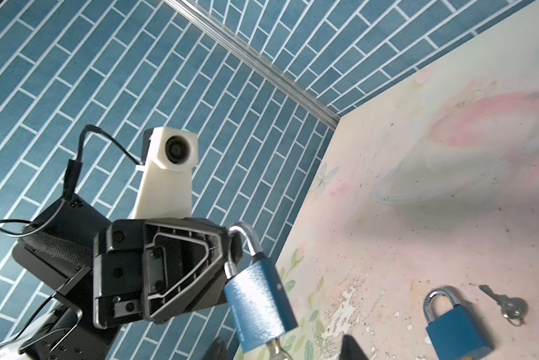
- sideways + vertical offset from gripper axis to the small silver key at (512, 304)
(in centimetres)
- Right by 20.7 centimeters, then down by 10.1 centimeters.
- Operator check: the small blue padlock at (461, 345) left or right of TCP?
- Right.
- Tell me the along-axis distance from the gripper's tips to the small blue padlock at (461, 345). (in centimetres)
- 9.8 centimeters.
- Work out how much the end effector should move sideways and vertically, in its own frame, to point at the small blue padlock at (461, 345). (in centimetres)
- Right by 16.6 centimeters, then down by 13.5 centimeters.
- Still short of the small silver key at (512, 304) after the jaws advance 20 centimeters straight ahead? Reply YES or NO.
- NO.
